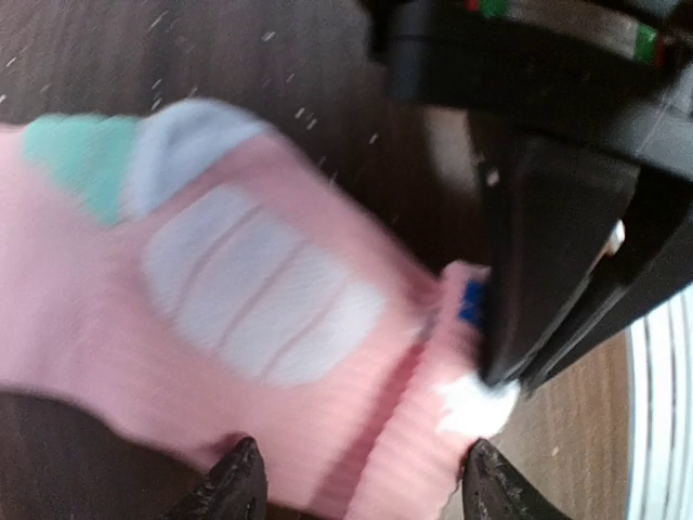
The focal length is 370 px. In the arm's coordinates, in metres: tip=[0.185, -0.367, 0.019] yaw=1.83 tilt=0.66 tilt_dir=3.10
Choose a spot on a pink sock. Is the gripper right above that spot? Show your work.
Pink sock: at (249, 325)
Where the gripper would land: (358, 457)
Error right in the image ≈ -0.031 m
Error up in the image ≈ 0.037 m
Image right, in the arm's axes = (cos(yaw), sin(yaw)) = (cos(1.83), sin(1.83)) = (-0.256, 0.967)
Image up, in the arm's axes = (-sin(yaw), cos(yaw)) = (-0.967, -0.256)
Move = error right × image right + error up × image up = -0.031 × (-0.256, 0.967) + 0.037 × (-0.967, -0.256) = (-0.028, -0.039) m
Goal = tip + move = (0.185, -0.367) + (-0.028, -0.039) = (0.157, -0.406) m
Distance to move = √((-0.028)² + (-0.039)²) = 0.048 m
Lined up (within 0.02 m)? 0.048 ≥ 0.02, so no
